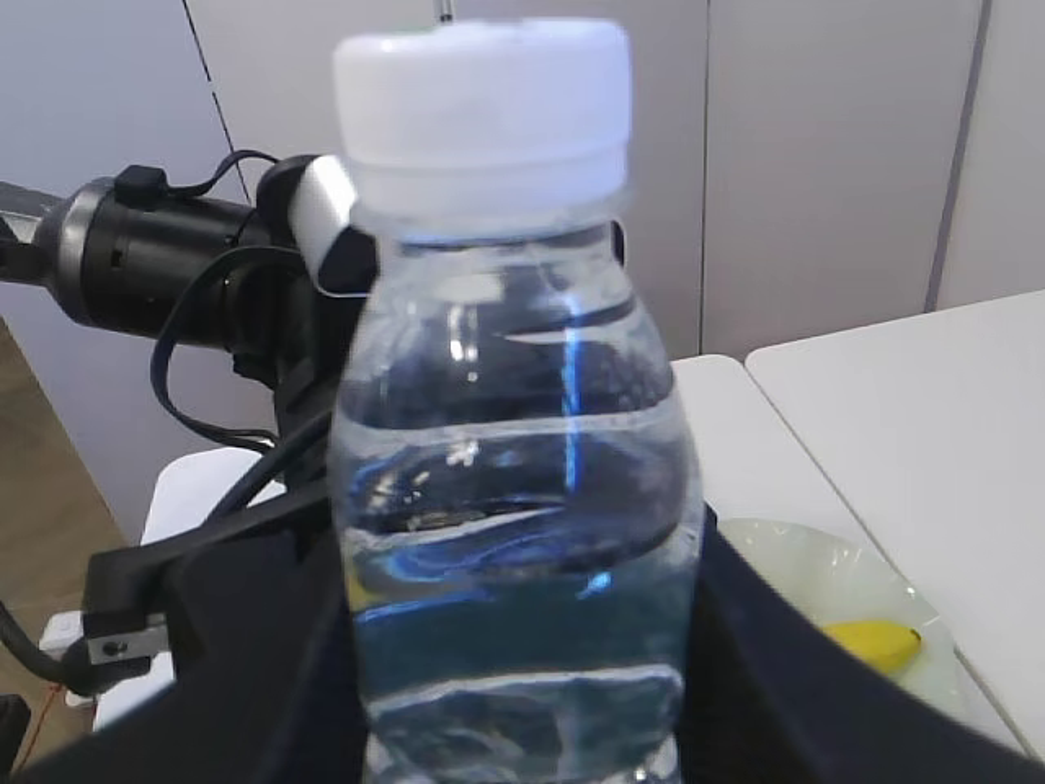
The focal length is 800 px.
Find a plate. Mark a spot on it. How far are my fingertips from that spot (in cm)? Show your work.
Where the fingertips would meet: at (518, 529), depth ≈ 12.1 cm
Plate: at (836, 580), depth ≈ 59.7 cm
Forward = object depth - fingertip depth = 59.7 - 12.1 = 47.6 cm
Right of the fingertips ≈ 23.1 cm
Down from the fingertips ≈ 13.7 cm
Total distance = √(forward² + right² + down²) = √(47.6² + 23.1² + 13.7²) = 54.7 cm
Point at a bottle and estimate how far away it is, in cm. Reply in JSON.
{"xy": [516, 485], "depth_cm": 8.4}
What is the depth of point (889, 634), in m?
0.542
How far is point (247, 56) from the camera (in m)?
1.191
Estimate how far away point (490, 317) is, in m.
0.083
